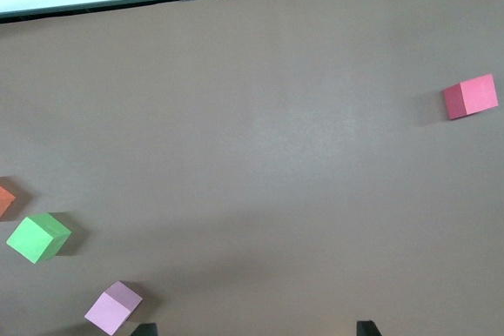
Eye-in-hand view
camera fixed. does the green block near [41, 234] move left or right to get centred horizontally?
Answer: Right.
Is the green block near [41, 234] less than 1.2 inches wide? Reply YES or NO.
Answer: NO.
